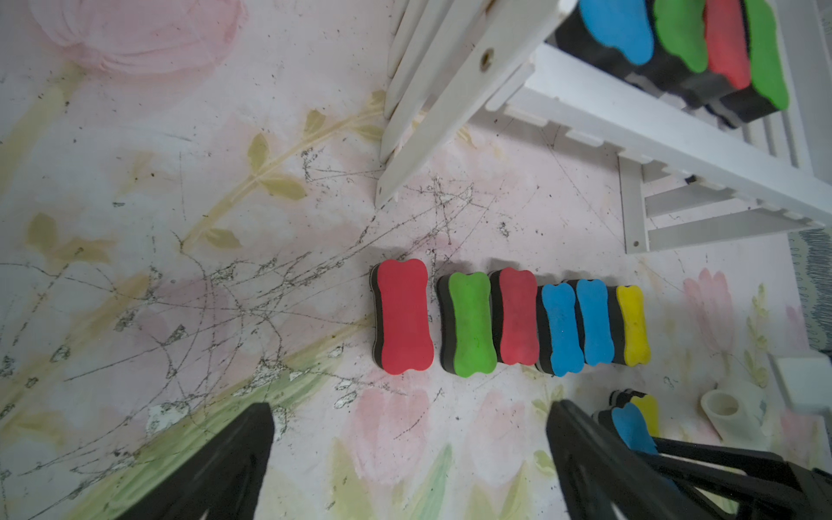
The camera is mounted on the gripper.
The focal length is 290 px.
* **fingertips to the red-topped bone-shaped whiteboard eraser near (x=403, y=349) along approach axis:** 8.4 cm
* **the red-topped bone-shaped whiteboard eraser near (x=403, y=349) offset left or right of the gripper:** 0.5 cm left
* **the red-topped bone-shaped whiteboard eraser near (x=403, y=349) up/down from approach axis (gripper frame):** 5.3 cm down
